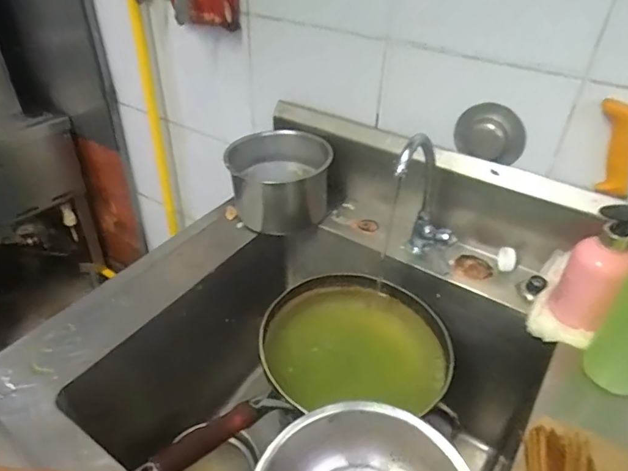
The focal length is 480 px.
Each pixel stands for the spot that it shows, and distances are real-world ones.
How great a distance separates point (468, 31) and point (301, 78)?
1.340 ft

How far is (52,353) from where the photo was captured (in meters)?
0.673

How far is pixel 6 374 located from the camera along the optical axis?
0.642 meters

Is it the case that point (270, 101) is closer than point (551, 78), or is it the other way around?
point (551, 78)

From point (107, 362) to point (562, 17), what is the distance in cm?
128.9

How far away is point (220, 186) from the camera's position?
1475 mm

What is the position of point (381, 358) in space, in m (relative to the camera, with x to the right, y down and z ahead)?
(0.113, 0.206, 0.804)

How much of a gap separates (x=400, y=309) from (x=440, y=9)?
0.667 metres

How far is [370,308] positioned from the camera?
81.8 cm

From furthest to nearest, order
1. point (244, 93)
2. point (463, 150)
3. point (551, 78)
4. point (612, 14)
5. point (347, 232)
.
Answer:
point (244, 93) → point (347, 232) → point (463, 150) → point (551, 78) → point (612, 14)

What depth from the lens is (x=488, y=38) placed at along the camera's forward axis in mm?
1164

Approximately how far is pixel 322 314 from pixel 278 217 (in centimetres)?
19.7

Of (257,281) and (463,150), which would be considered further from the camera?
(257,281)

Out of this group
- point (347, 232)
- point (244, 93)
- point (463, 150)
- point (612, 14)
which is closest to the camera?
point (612, 14)

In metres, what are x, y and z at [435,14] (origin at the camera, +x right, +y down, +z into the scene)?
(0.263, -0.481, 1.048)

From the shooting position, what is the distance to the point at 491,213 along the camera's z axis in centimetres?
87.0

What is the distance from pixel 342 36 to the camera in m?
1.028

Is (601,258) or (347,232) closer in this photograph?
(601,258)

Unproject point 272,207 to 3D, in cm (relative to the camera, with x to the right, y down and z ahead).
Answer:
(-7.6, -5.0, 86.4)

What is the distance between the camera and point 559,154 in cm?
75.2

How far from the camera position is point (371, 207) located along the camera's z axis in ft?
3.065

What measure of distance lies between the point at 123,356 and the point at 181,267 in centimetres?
17.4

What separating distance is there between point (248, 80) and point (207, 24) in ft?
0.550
